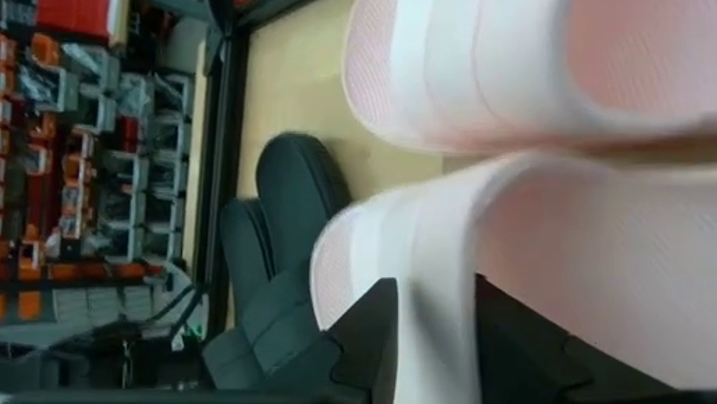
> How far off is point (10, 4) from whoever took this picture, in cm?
183.1 cm
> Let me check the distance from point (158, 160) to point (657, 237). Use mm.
2101 mm
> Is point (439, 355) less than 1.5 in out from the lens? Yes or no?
No
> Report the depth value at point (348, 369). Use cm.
6.1 cm
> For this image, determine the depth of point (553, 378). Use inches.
2.3 in
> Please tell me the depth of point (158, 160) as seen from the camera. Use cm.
198.6 cm
